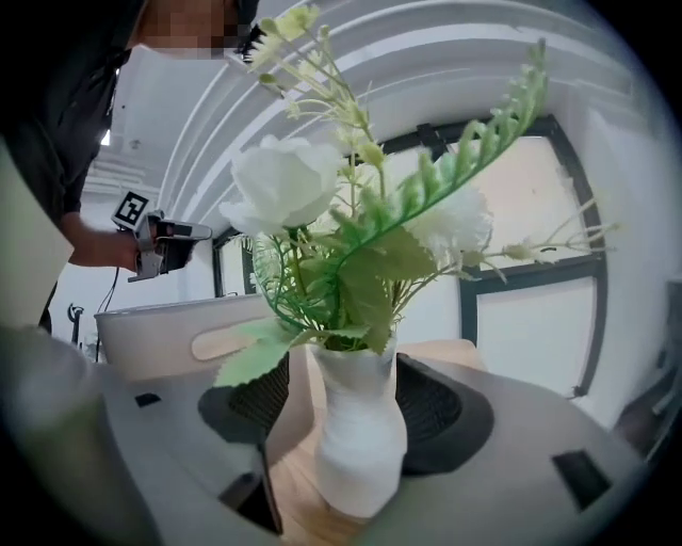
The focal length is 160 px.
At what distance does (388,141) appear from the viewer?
779 millimetres

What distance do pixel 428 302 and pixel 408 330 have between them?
18.6 centimetres

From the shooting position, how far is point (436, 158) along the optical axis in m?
0.641

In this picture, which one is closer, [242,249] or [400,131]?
[400,131]

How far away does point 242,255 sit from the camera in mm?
1429

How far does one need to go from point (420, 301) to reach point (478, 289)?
0.288 m

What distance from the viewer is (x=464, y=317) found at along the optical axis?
0.620m

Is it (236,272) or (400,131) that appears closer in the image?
(400,131)

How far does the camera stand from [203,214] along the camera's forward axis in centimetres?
149.3

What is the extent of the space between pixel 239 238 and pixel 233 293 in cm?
64.2

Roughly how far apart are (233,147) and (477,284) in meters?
1.672

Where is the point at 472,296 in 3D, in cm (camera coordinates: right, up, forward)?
(58.8, -10.1, 60.2)

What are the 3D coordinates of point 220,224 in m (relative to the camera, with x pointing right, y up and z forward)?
(-1.361, 0.562, 1.518)

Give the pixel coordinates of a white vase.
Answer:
(358,427)

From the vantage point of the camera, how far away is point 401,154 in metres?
0.796

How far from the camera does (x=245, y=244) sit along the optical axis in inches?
55.82

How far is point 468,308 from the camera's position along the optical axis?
61.2cm
